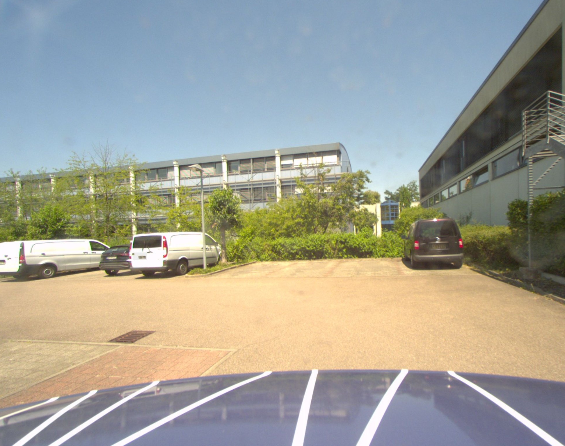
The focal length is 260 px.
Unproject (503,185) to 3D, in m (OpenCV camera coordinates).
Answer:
(10.67, -1.82, 11.63)

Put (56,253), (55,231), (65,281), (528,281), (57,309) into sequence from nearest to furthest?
(528,281)
(57,309)
(65,281)
(56,253)
(55,231)

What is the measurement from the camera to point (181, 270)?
39.2ft

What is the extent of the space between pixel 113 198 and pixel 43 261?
16352mm

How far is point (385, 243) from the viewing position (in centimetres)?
1337

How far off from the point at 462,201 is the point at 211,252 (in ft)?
55.9

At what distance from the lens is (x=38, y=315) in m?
7.44

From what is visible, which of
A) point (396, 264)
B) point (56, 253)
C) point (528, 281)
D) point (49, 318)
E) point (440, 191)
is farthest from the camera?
point (440, 191)

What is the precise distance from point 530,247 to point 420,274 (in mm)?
3608

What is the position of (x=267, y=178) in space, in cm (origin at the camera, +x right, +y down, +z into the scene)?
(-138, -454, 2809)

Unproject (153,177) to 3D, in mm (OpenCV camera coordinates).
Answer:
(-16124, -5722, 36582)

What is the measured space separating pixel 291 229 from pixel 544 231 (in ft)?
38.0

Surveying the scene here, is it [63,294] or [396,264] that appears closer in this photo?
[63,294]

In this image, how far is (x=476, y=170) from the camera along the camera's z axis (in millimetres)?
14903

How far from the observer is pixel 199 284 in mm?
10212

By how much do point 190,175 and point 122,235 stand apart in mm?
9542

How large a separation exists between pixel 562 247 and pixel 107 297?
12.2m

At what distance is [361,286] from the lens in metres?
7.73

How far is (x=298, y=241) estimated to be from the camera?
1489cm

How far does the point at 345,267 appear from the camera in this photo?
464 inches

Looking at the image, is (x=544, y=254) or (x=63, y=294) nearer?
(x=544, y=254)

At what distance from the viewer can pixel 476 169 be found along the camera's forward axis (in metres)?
14.9

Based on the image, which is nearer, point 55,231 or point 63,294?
point 63,294
